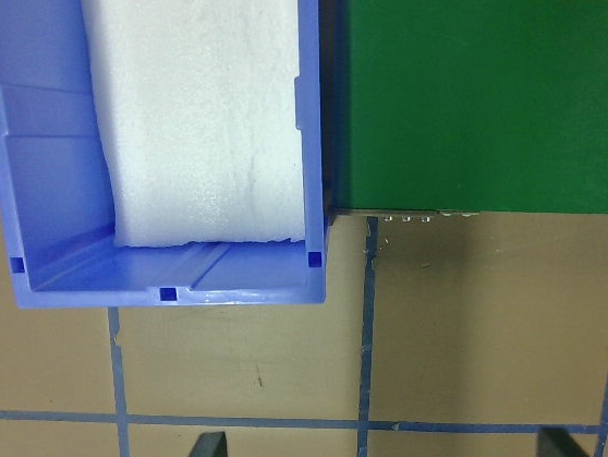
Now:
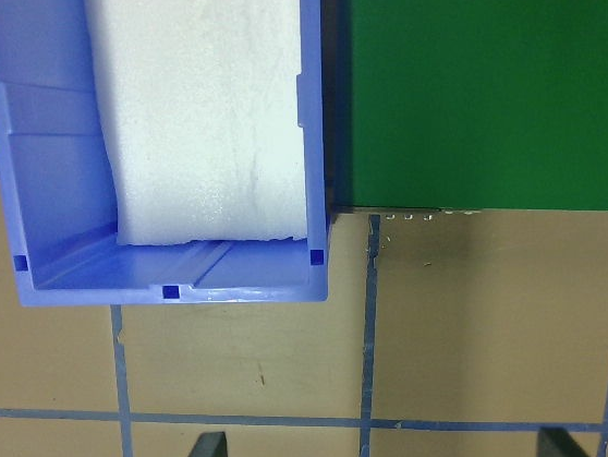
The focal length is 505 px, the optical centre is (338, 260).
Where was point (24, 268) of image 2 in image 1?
[21, 270]
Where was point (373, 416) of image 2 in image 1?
[370, 417]
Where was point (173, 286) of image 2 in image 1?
[171, 288]
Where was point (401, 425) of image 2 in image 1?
[399, 427]
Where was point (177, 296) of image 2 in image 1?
[174, 298]
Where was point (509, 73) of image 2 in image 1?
[507, 75]
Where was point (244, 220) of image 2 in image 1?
[242, 222]
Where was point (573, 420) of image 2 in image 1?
[571, 422]
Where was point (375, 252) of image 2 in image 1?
[373, 254]
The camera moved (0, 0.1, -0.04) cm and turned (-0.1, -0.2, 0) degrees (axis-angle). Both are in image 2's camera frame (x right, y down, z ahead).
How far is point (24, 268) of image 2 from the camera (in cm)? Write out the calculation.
Same point in image 1: (21, 270)
Lens distortion: small
Corrected for the turn = (21, 270) rotated by (0.1, 0.2, 0) degrees = (23, 269)
Shift in x = 23 - 24 = -1 px, too small to triangulate
Depth by eye: about 32.1 cm
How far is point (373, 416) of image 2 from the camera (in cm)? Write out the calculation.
Same point in image 1: (370, 417)
Lens distortion: small
Corrected for the turn = (370, 417) rotated by (0.1, 0.2, 0) degrees = (372, 416)
Shift in x = 372 - 373 = -1 px, too small to triangulate
Depth by eye: about 50.2 cm
